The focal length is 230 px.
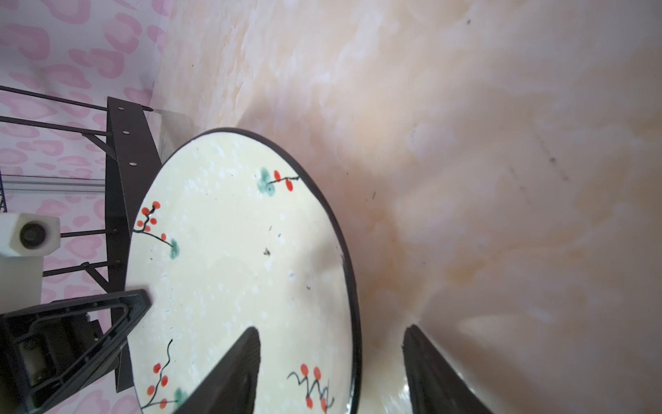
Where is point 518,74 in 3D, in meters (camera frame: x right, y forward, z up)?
(0.064, 0.078, 0.042)

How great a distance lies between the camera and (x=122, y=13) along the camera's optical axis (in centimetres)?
39.0

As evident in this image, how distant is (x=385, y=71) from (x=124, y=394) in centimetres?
96.2

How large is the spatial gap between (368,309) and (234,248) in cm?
9.5

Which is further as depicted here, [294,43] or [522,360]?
[294,43]

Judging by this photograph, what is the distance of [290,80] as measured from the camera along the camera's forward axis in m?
0.163

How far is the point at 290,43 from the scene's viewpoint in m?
0.163

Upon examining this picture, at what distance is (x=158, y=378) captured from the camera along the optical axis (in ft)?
0.592

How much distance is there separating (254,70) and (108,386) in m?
0.884

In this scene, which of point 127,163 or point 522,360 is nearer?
point 522,360

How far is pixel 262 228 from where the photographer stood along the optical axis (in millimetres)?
138

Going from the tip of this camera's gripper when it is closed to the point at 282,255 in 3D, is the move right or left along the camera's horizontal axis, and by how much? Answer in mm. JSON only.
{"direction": "left", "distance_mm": 27}

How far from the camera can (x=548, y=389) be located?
0.244 feet

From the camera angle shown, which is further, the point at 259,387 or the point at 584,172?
the point at 259,387

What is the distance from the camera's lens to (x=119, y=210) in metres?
0.565

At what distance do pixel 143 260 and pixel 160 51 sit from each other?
46.2 centimetres

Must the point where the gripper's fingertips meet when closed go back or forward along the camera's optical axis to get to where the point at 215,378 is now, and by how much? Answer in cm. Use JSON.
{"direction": "back", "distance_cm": 2.7}

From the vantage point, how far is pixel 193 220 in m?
0.171

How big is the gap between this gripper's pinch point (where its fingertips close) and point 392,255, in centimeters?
4.6

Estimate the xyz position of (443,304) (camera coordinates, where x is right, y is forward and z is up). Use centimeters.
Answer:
(4.8, 9.6, -3.7)

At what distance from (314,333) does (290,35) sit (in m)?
0.180

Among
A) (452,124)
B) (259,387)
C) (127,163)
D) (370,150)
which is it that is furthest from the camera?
(127,163)

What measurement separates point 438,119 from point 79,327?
0.281 meters

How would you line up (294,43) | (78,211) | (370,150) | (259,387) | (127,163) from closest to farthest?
(370,150) < (259,387) < (294,43) < (127,163) < (78,211)

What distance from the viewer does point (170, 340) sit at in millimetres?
181

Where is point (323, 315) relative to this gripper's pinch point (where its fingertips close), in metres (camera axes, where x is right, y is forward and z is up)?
(-0.003, 0.018, 0.002)

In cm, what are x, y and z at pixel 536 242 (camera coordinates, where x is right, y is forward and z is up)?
(6.8, 7.6, -1.0)
